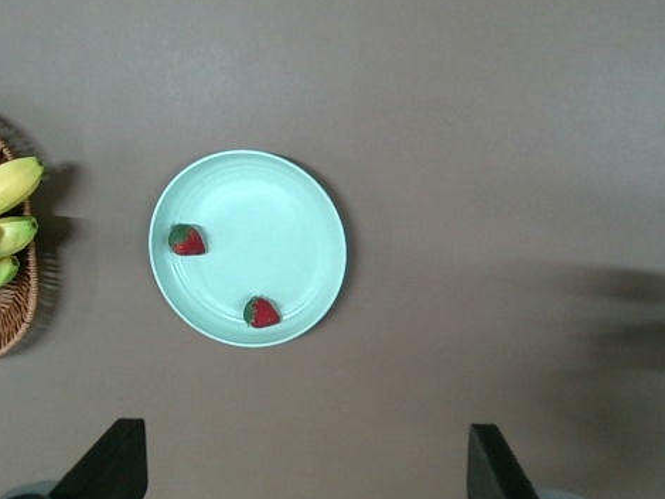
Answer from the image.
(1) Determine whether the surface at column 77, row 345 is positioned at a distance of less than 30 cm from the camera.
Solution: Nope.
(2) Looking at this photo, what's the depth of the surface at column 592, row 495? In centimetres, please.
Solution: 58.3 cm.
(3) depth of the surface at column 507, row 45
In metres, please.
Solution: 0.496 m.
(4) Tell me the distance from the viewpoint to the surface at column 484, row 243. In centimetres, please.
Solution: 53.8 cm.
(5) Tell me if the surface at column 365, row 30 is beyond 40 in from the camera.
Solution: Nope.
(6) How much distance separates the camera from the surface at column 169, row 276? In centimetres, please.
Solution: 56.3 cm.
